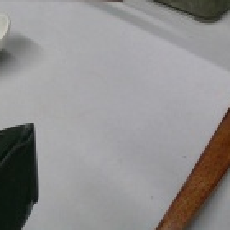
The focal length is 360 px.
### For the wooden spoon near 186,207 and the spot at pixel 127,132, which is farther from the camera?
The spot at pixel 127,132.

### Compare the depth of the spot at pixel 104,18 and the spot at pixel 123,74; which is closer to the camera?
The spot at pixel 123,74.

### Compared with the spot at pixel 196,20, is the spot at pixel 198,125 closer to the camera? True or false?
True.

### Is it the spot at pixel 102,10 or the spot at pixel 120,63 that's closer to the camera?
The spot at pixel 120,63.

